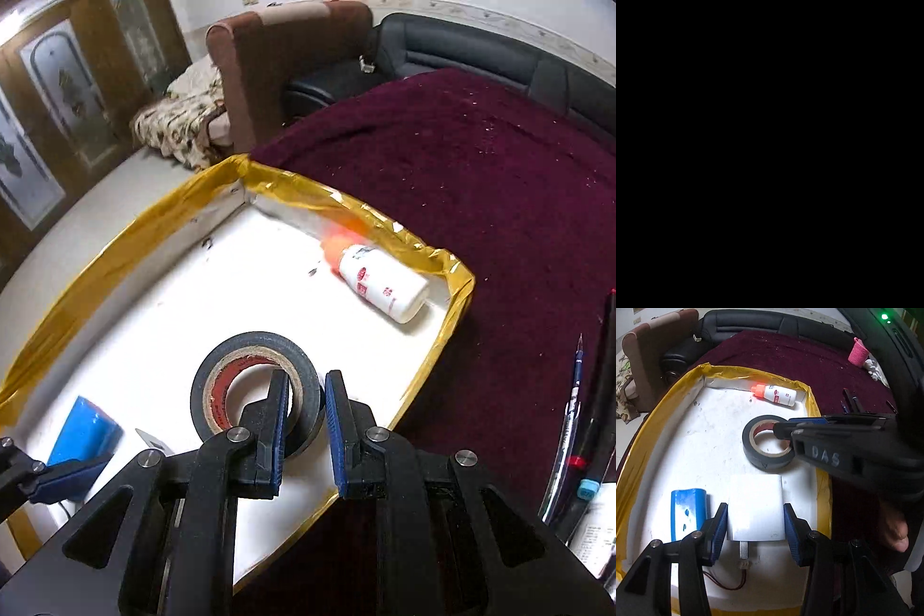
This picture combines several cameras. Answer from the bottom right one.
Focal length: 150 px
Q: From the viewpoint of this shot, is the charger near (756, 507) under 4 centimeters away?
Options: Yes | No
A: No
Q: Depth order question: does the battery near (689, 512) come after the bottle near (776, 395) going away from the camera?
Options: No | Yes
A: No
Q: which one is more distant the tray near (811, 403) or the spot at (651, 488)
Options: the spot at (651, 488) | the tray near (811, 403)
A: the tray near (811, 403)
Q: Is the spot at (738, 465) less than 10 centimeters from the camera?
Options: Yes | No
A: No
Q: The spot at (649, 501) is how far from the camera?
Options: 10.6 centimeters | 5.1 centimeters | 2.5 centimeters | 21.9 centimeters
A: 10.6 centimeters
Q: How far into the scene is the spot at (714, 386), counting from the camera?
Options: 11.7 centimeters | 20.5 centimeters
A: 20.5 centimeters
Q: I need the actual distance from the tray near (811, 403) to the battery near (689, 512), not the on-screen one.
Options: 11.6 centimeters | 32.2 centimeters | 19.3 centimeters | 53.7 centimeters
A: 19.3 centimeters
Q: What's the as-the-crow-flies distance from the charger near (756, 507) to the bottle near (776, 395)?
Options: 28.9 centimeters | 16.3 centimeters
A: 16.3 centimeters
